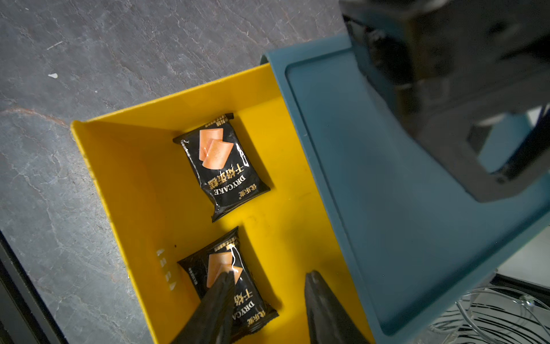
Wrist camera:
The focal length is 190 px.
* **point (356, 121) / point (298, 176) distance (centimetres):** 7.2
* **point (195, 111) distance to camera (centimetres):** 14.3
* **point (356, 121) camera depth (centimetres):** 12.8
* **nearest to cam (point (285, 101)|point (298, 176)):** point (285, 101)
* **point (467, 281) camera distance (centimetres):** 13.0
* **nearer item, point (307, 227) vs point (343, 233):** point (343, 233)
* **d(point (307, 227), point (343, 233)) (centimetres):** 6.7
